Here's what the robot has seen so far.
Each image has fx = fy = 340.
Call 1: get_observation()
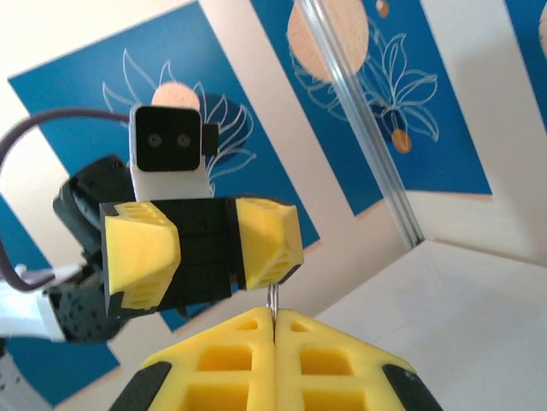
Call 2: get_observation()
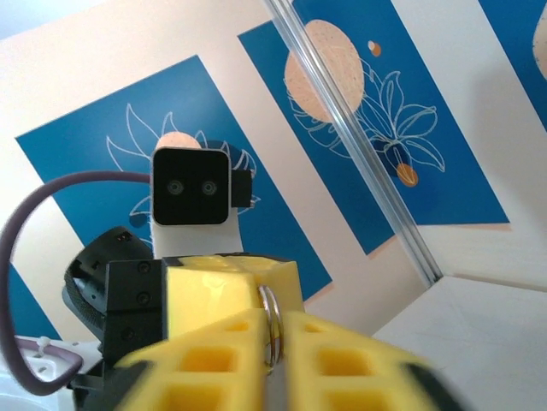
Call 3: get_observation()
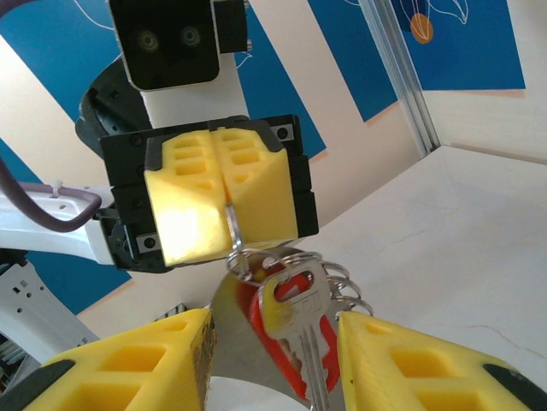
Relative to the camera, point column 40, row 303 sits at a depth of 40.5 cm.
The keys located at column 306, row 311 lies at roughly 10.6 cm from the camera.
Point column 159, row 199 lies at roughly 11.0 cm from the camera.
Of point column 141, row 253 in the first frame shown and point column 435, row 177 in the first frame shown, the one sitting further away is point column 435, row 177 in the first frame shown.
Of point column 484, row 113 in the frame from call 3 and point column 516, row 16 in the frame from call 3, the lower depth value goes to point column 516, row 16 in the frame from call 3.
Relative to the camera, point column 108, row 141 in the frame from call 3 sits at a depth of 15.4 cm.
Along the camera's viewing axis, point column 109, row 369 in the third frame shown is 6.5 cm out.
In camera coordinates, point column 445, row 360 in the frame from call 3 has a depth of 6.6 cm.
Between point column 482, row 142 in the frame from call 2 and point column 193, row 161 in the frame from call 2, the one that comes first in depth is point column 193, row 161 in the frame from call 2.
